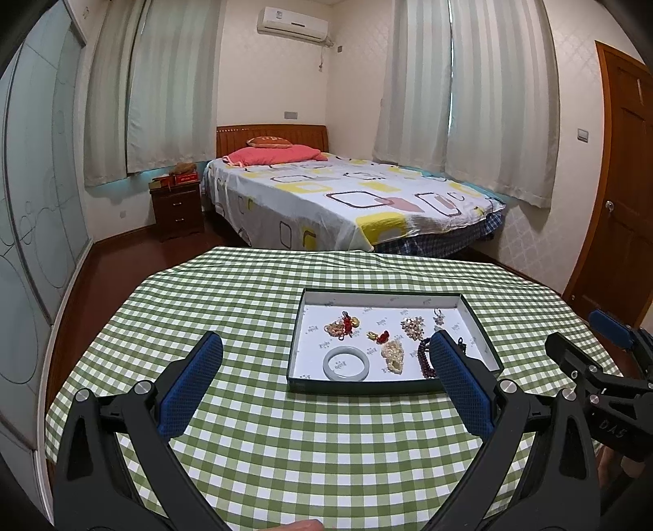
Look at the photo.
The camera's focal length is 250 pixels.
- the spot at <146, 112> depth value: 1.47 m
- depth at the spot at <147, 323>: 0.39 m
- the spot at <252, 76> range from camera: 2.01 m
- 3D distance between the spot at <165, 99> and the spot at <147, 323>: 2.25 m
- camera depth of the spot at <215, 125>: 1.94 m
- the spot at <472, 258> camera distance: 1.72 m
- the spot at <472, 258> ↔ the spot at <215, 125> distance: 2.53 m
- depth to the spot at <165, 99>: 1.55 m
